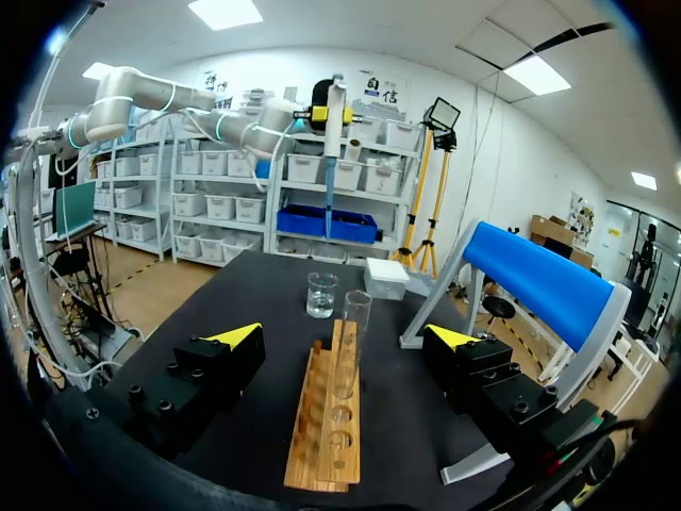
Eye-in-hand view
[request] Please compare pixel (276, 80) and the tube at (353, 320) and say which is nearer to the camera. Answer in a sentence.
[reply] Looking at pixel (276, 80) and the tube at (353, 320), the camera sits closer to the tube at (353, 320).
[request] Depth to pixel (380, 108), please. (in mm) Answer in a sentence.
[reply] Along the camera's viewing axis, pixel (380, 108) is 2035 mm out.
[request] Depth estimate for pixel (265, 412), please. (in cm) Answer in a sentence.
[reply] The depth of pixel (265, 412) is 22.7 cm.
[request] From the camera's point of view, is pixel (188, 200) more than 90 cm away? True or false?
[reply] true
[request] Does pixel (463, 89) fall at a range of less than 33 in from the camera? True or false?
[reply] false
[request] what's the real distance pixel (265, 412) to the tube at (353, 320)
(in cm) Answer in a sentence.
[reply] Taking depth into account, pixel (265, 412) and the tube at (353, 320) are 20.7 cm apart.
